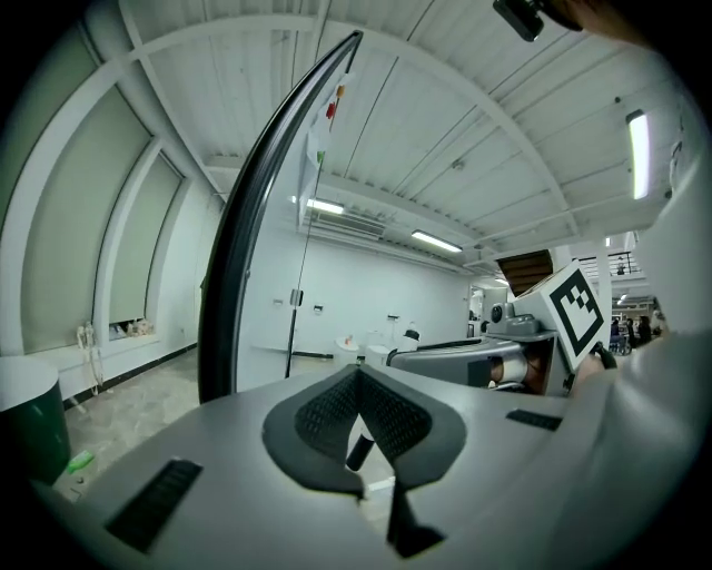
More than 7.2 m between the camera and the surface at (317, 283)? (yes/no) no
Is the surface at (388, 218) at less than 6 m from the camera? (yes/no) yes
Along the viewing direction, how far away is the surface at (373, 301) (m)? 3.56 m
